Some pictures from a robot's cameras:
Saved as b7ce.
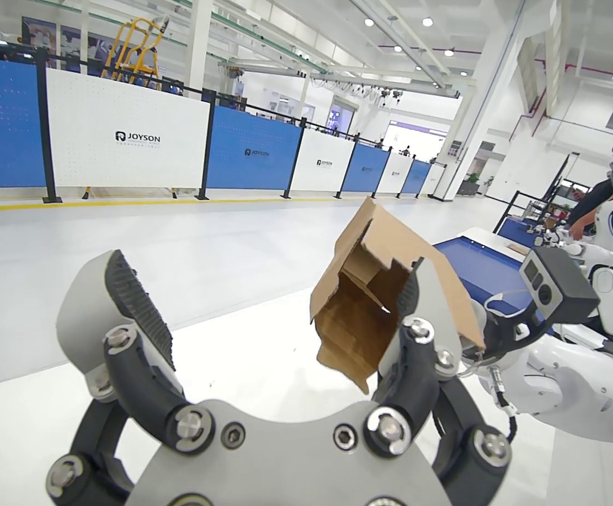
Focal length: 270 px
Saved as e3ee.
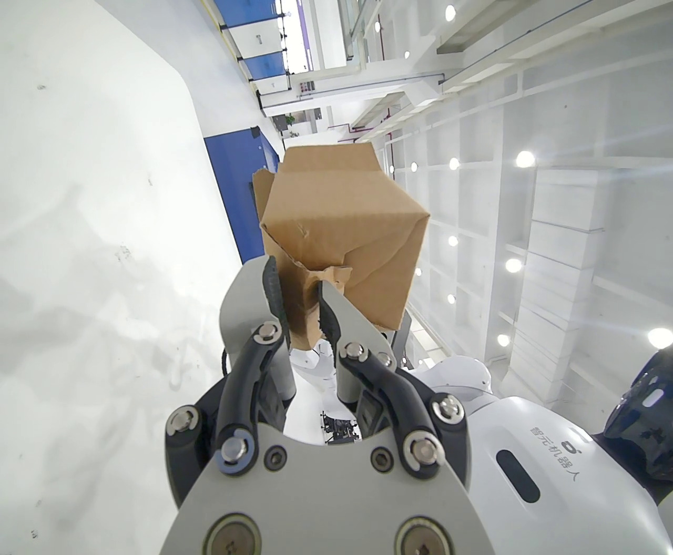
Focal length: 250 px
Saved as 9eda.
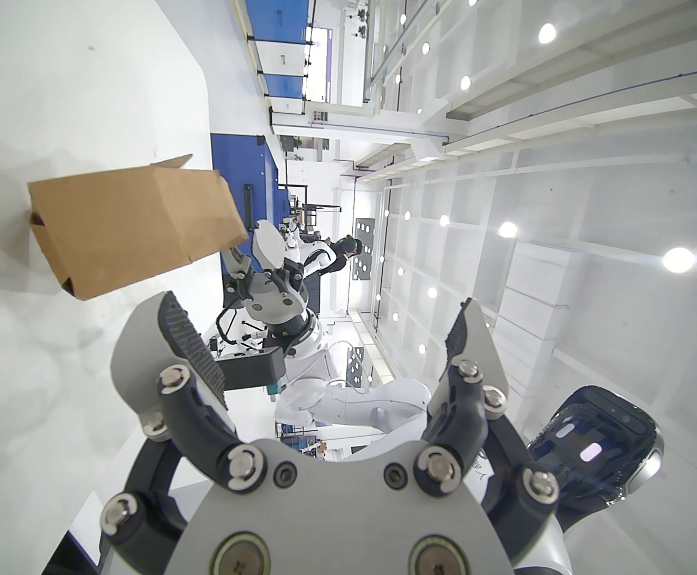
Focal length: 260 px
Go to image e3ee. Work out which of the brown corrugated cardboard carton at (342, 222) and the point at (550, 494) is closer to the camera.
Should be the brown corrugated cardboard carton at (342, 222).

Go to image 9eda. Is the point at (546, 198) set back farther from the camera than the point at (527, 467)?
Yes.

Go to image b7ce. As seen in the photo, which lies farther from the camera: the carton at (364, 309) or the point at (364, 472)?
The more distant is the carton at (364, 309).

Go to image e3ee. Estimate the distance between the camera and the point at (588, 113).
That's 247 centimeters.

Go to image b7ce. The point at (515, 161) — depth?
Looks like 692 centimeters.

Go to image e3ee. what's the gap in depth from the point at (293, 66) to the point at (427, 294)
Estimated 158 centimeters.

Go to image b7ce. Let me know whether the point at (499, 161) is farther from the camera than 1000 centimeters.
No.

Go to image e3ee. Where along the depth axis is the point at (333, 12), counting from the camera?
Roughly 483 centimeters.

